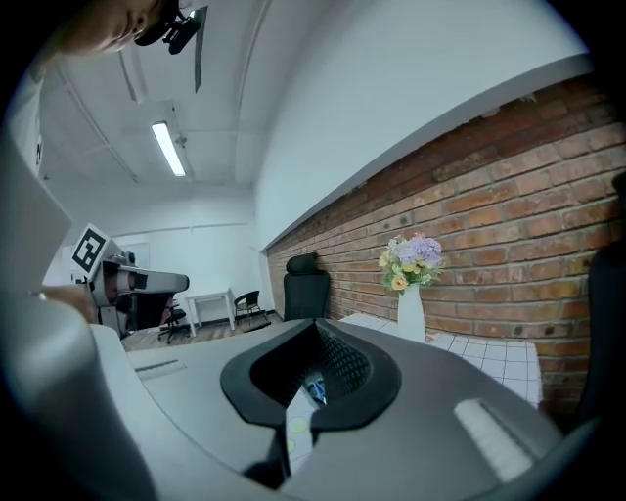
Say which is more distant from the camera: pixel <221, 241> or pixel <365, 302>. pixel <221, 241>
What's the distance to pixel <385, 152> from the camera position? (Unit: cm) 42
Which is the more faraway one, pixel <230, 163> or pixel <283, 135>? pixel <230, 163>
